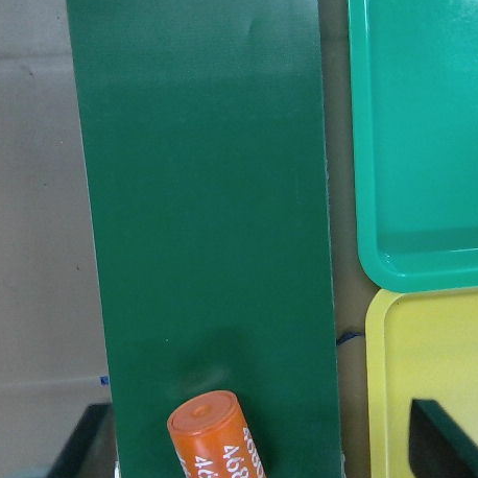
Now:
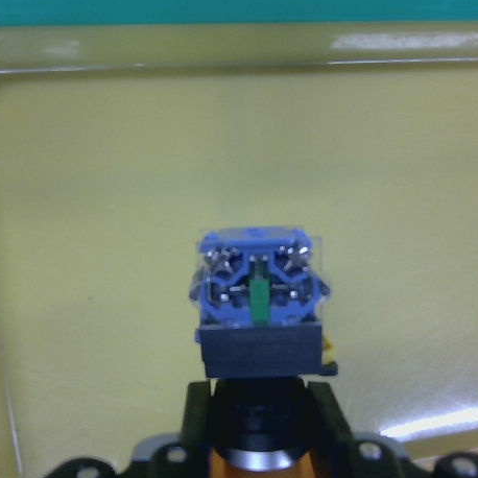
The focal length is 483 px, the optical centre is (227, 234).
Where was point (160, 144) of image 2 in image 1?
[470, 322]
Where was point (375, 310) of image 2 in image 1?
out of view
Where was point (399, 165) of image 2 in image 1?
out of view
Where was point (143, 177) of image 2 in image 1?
[460, 340]
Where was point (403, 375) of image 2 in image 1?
out of view
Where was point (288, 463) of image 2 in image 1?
out of view
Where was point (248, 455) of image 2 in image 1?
out of view
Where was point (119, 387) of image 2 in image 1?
hidden
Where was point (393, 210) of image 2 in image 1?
out of view
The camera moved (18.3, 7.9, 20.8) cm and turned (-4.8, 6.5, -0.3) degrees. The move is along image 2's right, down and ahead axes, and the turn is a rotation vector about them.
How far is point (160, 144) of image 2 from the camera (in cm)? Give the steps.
In image 1: (470, 322)
Lens distortion: small
Corrected for the turn = (470, 322) rotated by (4.8, -6.5, 0.3) degrees = (402, 279)
Shift in x = 402 − 160 = 242 px
Pixels from centre = 402 − 227 = 175 px
Depth = (focal length × move right − pixels from centre × move ahead) ÷ shift = (483 × 18.3 − 175 × 20.8) ÷ 242 = (8838.9 − 3640) ÷ 242 = 5198.9 ÷ 242 = 21.5 cm
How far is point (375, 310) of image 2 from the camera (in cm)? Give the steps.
In image 1: out of view, so can't triangulate
Estimated depth ≈ 24.8 cm
